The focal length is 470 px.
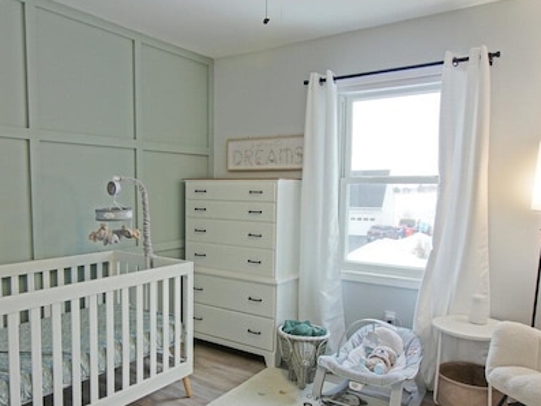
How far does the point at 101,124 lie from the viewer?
10.5 feet

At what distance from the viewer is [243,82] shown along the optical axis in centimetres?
405

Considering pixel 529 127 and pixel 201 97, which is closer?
pixel 529 127

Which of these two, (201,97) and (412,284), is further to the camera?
(201,97)

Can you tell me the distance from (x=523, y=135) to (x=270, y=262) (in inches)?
68.2

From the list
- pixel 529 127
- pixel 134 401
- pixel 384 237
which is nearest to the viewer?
pixel 134 401

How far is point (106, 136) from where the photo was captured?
3.25m

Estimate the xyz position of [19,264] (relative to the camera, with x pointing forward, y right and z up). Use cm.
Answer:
(261, -145, -36)

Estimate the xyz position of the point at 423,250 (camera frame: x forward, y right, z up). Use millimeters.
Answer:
(3404, 1052, -338)

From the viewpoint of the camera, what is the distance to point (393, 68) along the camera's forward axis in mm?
3377

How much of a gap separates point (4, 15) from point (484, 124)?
2834mm

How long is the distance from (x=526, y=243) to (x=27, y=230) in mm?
3002

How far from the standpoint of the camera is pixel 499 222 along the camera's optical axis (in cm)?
307

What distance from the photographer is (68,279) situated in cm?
299

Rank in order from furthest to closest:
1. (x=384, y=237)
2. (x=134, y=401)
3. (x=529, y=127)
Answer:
(x=384, y=237) > (x=529, y=127) > (x=134, y=401)

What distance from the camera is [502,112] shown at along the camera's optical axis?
306cm

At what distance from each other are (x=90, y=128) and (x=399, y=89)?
212 cm

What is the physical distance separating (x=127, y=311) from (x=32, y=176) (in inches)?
41.6

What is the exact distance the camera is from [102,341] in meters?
2.39

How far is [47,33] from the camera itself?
2847mm

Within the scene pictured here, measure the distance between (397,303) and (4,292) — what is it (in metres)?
2.57

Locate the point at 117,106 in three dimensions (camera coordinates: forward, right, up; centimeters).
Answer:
(334, -108, 67)

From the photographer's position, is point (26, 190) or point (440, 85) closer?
point (26, 190)
